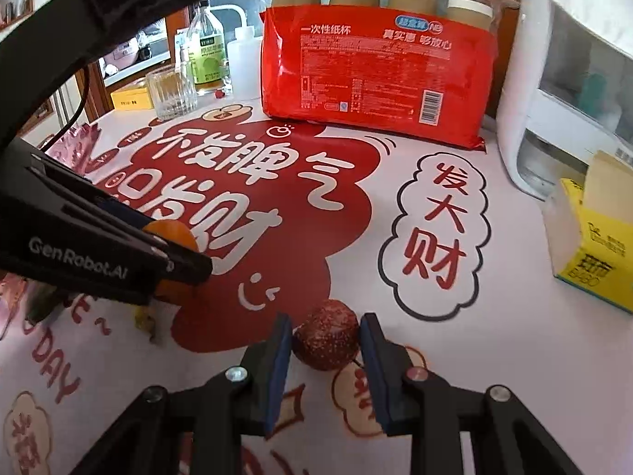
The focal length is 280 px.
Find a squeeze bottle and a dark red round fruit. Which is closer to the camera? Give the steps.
Squeeze bottle: pixel (244, 60), depth ~ 36.5 cm
Dark red round fruit: pixel (326, 335), depth ~ 11.2 cm
Comparison: 11.2 < 36.5
Closer to the camera: dark red round fruit
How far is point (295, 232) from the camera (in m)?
0.21
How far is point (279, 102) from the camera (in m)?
0.32
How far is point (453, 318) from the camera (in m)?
0.16
